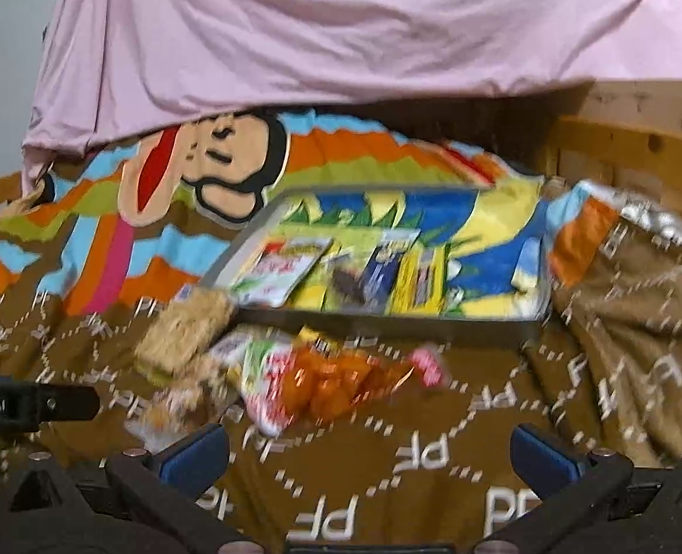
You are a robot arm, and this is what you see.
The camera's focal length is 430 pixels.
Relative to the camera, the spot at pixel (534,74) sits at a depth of 0.600 metres.
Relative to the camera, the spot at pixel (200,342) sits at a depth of 0.367 metres.
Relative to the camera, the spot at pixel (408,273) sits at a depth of 0.409 metres.
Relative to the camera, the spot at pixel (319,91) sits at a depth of 0.721 metres.
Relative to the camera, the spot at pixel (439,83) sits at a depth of 0.659 metres.
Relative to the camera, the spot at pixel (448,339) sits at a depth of 0.345 metres.
